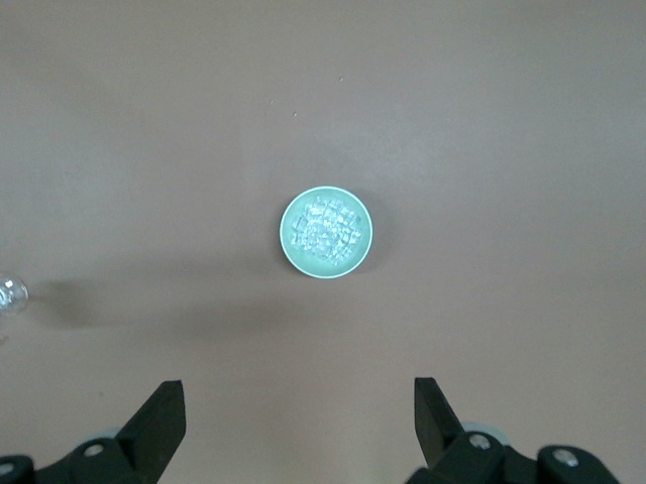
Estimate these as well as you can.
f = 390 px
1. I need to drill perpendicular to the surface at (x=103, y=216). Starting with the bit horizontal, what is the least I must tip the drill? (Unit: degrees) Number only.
90
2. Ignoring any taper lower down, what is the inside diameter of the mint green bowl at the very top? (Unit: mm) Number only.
127
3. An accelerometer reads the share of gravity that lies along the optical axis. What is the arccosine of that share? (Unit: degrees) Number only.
7
